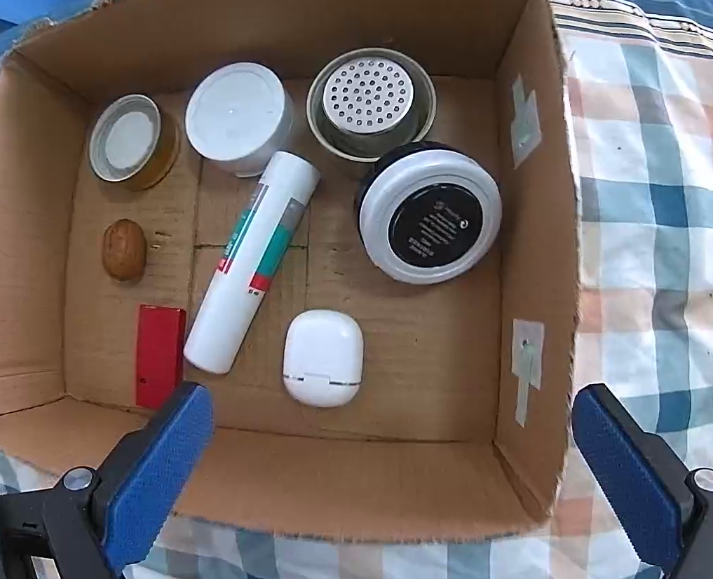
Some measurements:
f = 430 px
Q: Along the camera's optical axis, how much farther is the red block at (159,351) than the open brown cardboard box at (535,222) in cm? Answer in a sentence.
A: Seen from the camera, the red block at (159,351) lies further off than the open brown cardboard box at (535,222) by about 6.7 cm.
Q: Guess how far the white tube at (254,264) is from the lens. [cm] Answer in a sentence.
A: In camera coordinates, the white tube at (254,264) has a depth of 21.9 cm.
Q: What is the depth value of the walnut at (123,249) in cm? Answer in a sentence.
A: The camera depth at the walnut at (123,249) is 22.9 cm.
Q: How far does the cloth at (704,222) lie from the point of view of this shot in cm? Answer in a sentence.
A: In this image, the depth of the cloth at (704,222) is roughly 21.0 cm.
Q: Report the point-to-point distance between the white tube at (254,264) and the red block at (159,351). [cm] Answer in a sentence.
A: Going straight from the white tube at (254,264) to the red block at (159,351) covers 8.7 cm.
